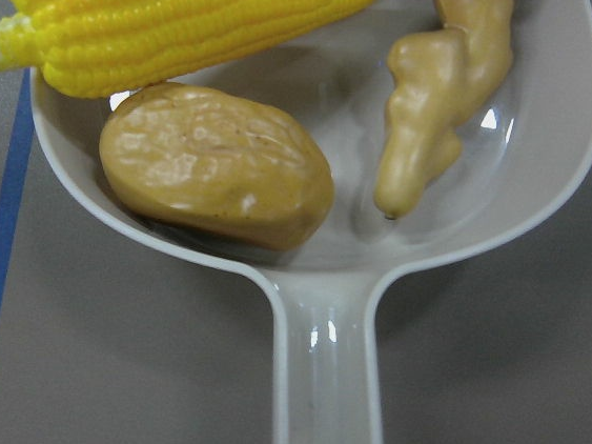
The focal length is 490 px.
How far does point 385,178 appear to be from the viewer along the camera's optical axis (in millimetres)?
202

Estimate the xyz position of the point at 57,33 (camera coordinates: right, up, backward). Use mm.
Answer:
(-76, 60, -155)

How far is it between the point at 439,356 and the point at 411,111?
0.104 metres

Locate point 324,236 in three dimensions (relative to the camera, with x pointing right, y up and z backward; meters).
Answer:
(0.012, -0.006, -0.214)

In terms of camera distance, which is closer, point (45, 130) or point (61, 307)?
point (45, 130)

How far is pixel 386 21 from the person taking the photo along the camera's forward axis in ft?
0.785

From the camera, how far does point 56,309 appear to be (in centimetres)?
21.0

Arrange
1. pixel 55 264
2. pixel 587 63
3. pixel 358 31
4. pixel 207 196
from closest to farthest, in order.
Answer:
pixel 207 196, pixel 587 63, pixel 55 264, pixel 358 31

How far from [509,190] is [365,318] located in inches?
3.99

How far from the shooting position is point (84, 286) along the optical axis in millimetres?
212

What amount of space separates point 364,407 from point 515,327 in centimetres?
10.8

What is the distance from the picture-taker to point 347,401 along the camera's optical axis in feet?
0.455

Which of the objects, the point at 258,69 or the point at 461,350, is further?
the point at 258,69

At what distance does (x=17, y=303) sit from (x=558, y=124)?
9.37 inches

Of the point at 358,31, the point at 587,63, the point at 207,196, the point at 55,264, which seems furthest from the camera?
the point at 358,31

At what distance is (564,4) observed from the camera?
0.209 meters

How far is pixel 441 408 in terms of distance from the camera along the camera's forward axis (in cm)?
20.6

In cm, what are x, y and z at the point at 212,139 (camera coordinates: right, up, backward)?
(-2.9, 2.8, -16.7)

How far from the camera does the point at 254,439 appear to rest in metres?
0.201

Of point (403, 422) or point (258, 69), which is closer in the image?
point (403, 422)

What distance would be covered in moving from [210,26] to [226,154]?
49mm

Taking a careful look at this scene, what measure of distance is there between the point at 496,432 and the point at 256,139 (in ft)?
0.510

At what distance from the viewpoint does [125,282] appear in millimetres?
213
